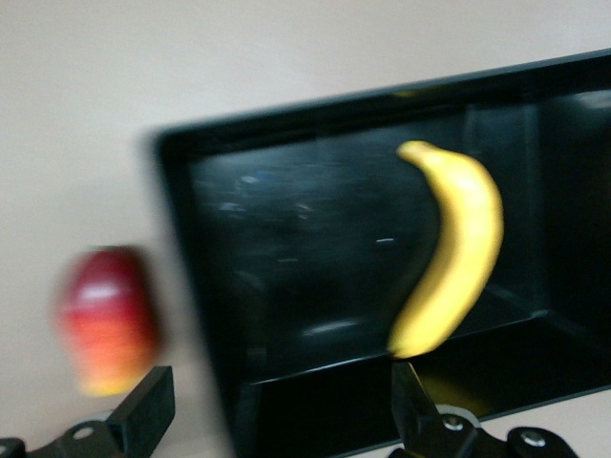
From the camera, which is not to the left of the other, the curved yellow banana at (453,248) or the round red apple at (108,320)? the curved yellow banana
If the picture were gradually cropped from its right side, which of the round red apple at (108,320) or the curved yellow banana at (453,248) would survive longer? the round red apple
